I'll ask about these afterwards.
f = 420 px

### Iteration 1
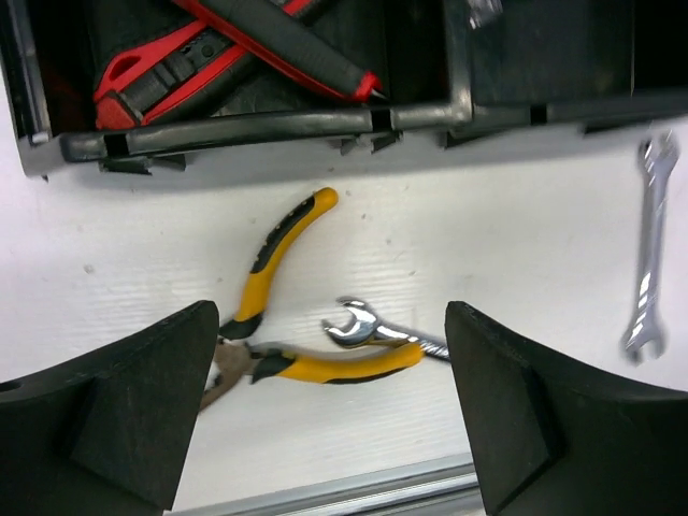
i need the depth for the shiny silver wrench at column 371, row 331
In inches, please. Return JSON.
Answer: {"result_in": 9.6}
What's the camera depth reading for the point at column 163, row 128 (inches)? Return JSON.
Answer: {"result_in": 5.5}

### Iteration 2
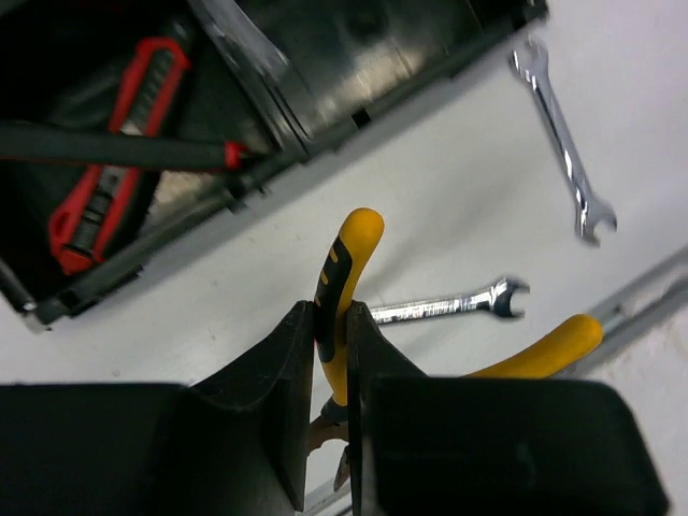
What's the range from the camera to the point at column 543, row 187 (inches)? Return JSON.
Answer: {"result_in": 11.9}
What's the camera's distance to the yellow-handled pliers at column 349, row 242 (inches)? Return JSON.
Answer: {"result_in": 4.7}

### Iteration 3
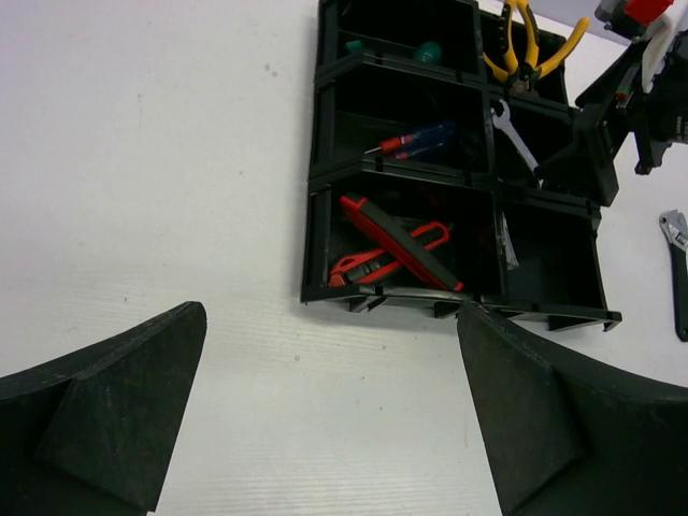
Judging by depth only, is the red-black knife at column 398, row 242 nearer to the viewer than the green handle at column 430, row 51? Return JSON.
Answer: {"result": true}
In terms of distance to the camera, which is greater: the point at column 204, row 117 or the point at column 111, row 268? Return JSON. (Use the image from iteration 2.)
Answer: {"result": "point at column 204, row 117"}
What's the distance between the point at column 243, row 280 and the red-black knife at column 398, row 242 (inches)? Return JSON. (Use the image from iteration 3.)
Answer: {"result_in": 5.7}
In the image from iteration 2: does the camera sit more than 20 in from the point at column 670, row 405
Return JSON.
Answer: {"result": false}
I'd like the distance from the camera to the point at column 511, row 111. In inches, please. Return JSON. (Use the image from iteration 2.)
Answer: {"result_in": 11.5}
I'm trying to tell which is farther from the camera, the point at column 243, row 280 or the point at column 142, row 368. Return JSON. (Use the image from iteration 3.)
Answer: {"result": "point at column 243, row 280"}
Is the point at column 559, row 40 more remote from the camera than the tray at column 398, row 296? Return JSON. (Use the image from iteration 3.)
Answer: {"result": true}
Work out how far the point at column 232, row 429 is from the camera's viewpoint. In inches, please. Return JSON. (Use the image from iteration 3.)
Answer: {"result_in": 13.5}
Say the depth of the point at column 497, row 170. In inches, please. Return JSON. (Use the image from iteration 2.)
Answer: {"result_in": 11.7}
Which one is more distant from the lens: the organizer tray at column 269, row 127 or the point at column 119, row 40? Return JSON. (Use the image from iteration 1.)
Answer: {"result": "point at column 119, row 40"}
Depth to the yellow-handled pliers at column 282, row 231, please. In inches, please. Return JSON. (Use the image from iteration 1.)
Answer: {"result_in": 8.7}
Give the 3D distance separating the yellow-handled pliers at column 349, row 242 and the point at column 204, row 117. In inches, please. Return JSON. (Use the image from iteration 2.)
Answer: {"result_in": 7.2}
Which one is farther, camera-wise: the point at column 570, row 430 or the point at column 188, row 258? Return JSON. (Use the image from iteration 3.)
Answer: {"result": "point at column 188, row 258"}
